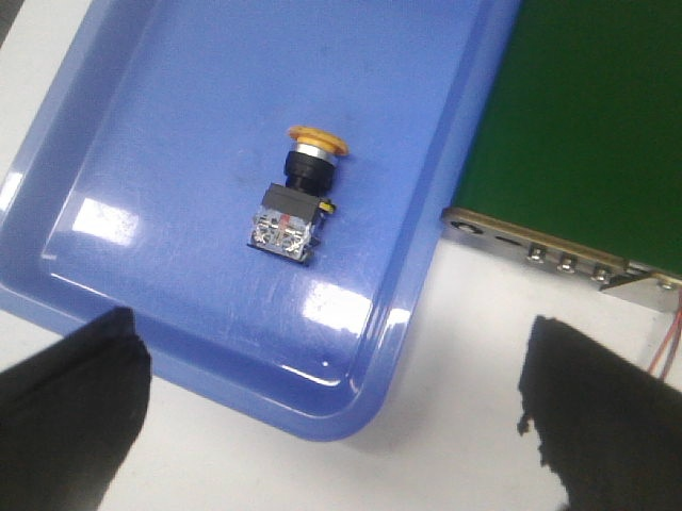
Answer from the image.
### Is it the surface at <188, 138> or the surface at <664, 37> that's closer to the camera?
The surface at <664, 37>.

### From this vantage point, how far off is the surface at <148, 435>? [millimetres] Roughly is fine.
311 millimetres.

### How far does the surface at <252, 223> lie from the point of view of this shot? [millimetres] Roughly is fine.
332 millimetres.

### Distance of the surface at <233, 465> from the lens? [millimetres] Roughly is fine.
301 millimetres.

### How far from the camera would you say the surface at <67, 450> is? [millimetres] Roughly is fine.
78 millimetres.

